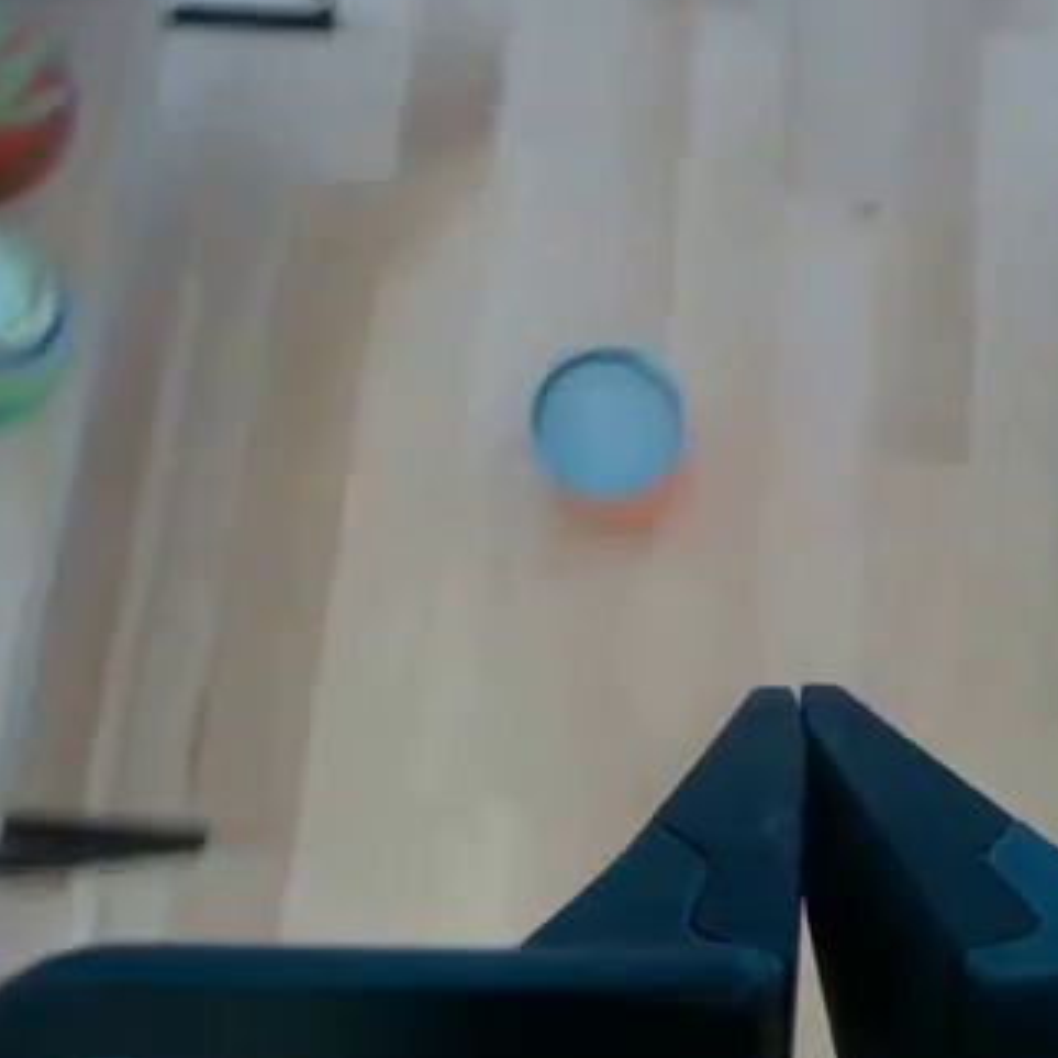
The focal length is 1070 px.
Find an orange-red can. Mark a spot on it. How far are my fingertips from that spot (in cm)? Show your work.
Where the fingertips would meet: pixel (787, 736), depth ~ 11.0 cm
Orange-red can: pixel (608, 433), depth ~ 44.0 cm
Ahead = object depth - fingertip depth = 44.0 - 11.0 = 33.0 cm
Right of the fingertips ~ -4.3 cm
Down from the fingertips ~ -6.7 cm
Total distance = sqrt(ahead**2 + right**2 + down**2) = sqrt(33.0**2 + (-4.3)**2 + (-6.7)**2) = 33.9 cm
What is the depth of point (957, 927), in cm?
6.1
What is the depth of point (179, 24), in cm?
53.4
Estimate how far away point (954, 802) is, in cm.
7.8
